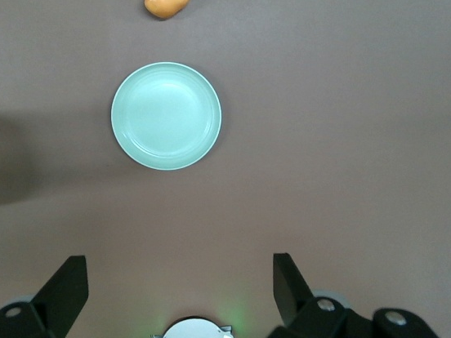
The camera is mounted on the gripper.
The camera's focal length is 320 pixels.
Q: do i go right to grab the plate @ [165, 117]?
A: Nope.
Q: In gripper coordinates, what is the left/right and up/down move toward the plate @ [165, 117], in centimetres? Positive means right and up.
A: -6.2, 4.5
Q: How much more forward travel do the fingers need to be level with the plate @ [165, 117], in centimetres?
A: 43.8
